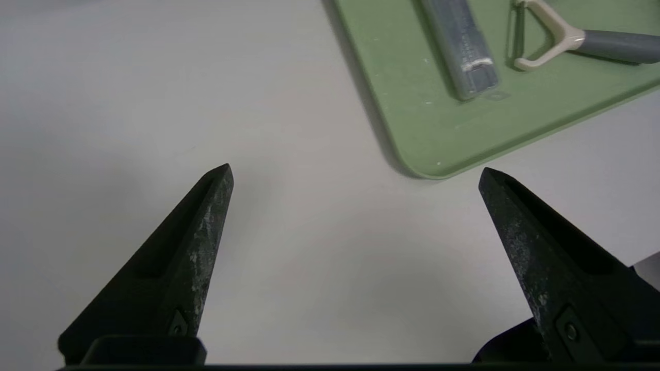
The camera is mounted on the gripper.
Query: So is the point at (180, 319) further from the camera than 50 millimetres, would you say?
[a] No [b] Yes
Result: b
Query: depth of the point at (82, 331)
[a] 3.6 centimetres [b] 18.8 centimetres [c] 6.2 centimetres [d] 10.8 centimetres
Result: c
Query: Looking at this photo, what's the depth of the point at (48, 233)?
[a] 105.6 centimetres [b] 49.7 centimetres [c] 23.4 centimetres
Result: c
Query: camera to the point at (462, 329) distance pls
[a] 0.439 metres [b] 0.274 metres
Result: b
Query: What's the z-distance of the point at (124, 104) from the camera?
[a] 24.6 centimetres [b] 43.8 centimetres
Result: a
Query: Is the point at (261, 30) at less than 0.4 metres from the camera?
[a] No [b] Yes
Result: b
